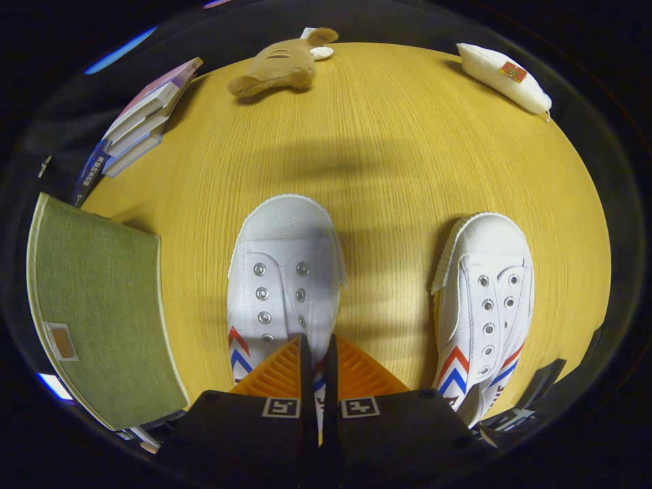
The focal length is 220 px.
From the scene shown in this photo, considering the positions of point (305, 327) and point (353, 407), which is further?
point (305, 327)

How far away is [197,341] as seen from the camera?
18.7cm

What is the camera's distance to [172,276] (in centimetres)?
20.8

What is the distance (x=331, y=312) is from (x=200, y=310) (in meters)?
0.15

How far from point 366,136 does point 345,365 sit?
9.00 inches

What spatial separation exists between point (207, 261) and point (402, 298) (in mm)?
187

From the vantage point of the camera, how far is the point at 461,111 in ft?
0.64

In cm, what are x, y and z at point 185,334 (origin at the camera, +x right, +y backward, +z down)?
(-15.6, -19.1, 11.3)

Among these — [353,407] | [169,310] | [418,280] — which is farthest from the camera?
[169,310]

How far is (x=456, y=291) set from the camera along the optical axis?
0.12 metres

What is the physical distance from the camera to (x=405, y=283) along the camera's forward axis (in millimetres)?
166

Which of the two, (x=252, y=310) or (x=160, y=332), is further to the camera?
(x=160, y=332)

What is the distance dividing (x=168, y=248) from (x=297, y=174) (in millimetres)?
179

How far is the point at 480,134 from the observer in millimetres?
183

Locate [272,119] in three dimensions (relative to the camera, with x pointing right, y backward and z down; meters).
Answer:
(-0.066, -0.234, -0.183)

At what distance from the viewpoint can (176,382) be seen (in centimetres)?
17.4

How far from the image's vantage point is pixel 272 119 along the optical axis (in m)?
0.23

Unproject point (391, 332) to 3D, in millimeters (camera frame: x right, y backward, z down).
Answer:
(53, -159, 80)

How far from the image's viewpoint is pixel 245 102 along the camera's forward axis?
25.6 centimetres

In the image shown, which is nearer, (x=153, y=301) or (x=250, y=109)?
(x=153, y=301)

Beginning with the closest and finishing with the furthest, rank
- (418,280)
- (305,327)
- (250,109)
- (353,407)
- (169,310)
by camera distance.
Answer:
(353,407) < (305,327) < (418,280) < (169,310) < (250,109)

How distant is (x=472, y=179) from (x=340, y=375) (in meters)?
0.22
